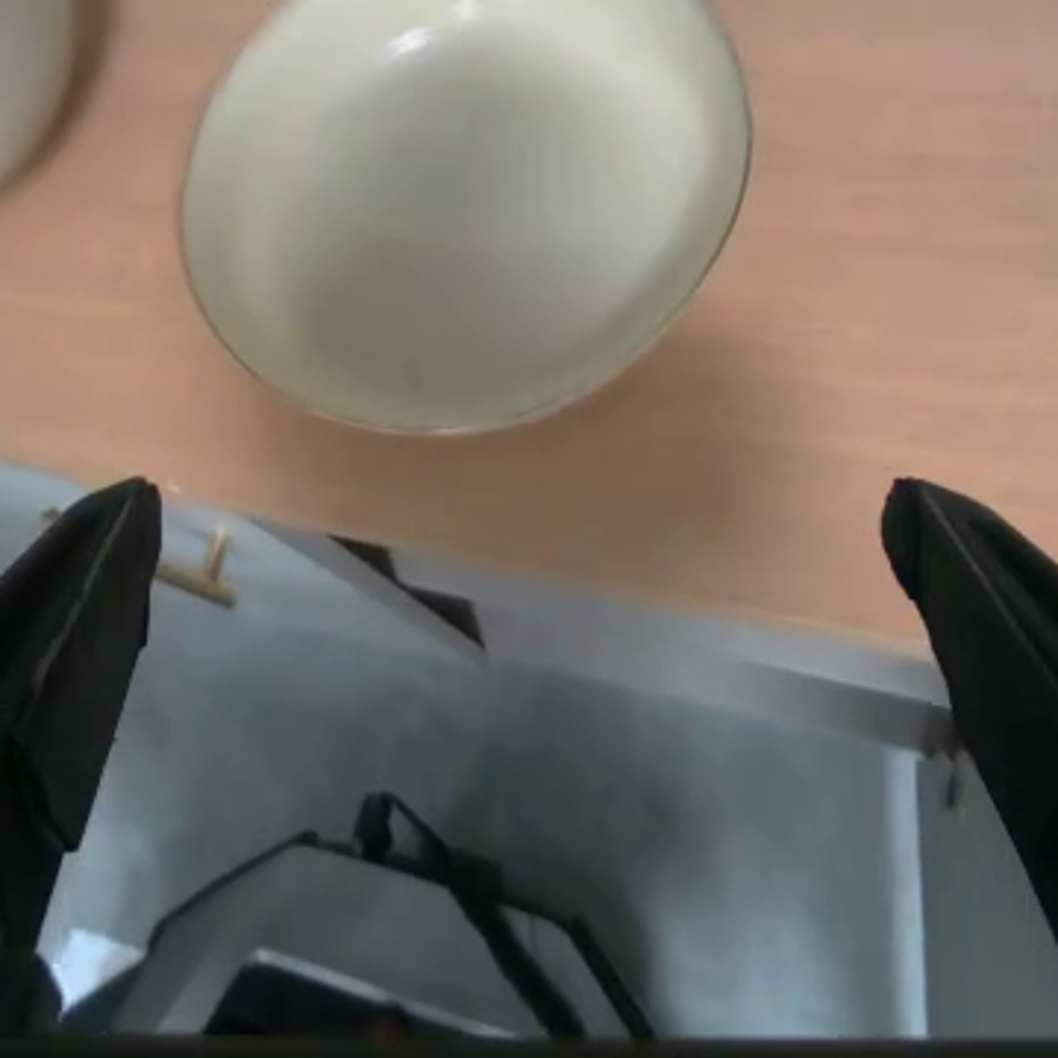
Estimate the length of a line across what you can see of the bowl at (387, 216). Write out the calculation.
Physical span ≈ 14.7 cm
Edge pixels: (183, 216), (733, 216)
Span in pixels = 733 - 183 = 550 px
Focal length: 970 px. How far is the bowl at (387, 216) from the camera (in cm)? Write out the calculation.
Depth = focal length × physical span / span in pixels = 970 × 14.7 / 550 = 25.9 cm
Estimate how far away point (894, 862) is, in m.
0.87
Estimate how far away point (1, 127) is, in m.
0.28
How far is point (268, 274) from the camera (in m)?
0.27
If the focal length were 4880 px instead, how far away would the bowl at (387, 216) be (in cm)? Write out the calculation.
Depth = focal length × physical span / span in pixels = 4880 × 14.7 / 550 = 130.4 cm
